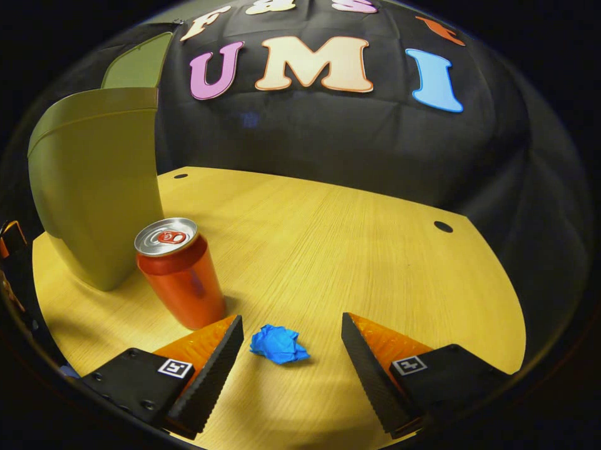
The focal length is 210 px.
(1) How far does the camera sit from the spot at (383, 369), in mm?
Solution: 64mm
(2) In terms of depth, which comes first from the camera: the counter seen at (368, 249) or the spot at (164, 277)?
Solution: the spot at (164, 277)
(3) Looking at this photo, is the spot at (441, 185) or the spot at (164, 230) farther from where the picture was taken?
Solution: the spot at (441, 185)
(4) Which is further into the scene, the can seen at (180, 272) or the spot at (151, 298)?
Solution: the spot at (151, 298)
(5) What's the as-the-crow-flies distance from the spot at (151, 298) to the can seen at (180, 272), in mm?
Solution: 142mm
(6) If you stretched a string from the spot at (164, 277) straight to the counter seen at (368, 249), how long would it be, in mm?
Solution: 303mm
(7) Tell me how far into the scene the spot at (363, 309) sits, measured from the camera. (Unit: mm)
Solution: 213mm
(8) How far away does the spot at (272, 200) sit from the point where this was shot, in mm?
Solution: 503mm
